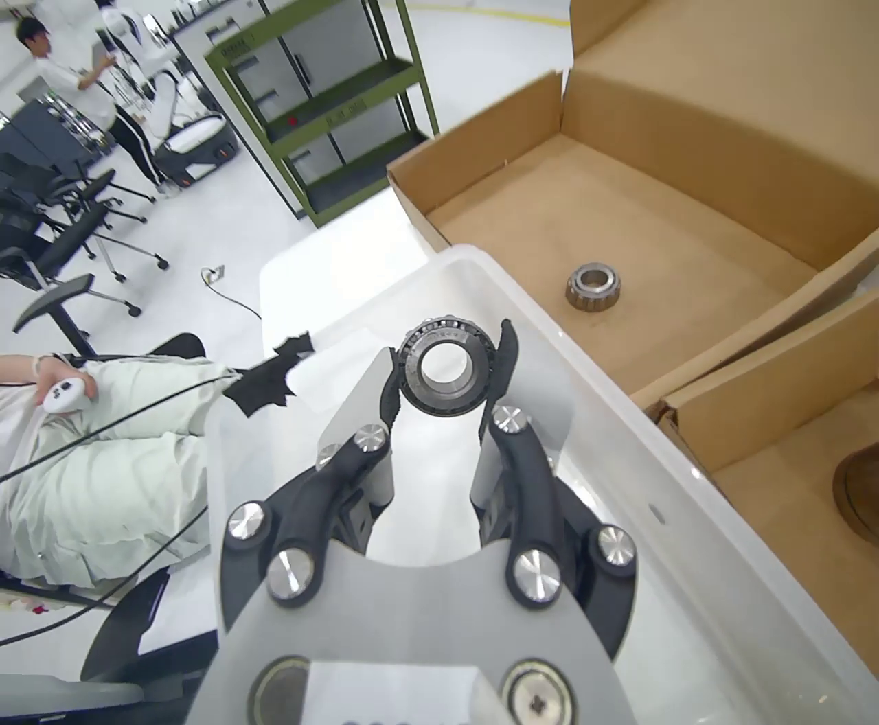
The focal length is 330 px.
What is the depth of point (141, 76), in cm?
200.0
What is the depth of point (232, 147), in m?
2.406
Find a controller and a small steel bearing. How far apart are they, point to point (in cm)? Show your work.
Controller: at (71, 401), depth ≈ 47.4 cm
Small steel bearing: at (593, 288), depth ≈ 24.5 cm
Offset in the image plane ≈ 69.9 cm
Depth offset = 47.4 - 24.5 = 22.9 cm
Straight-line distance = √(offset in the image plane² + depth offset²) = √(69.9² + 22.9²) = 73.6 cm
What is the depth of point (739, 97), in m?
0.211
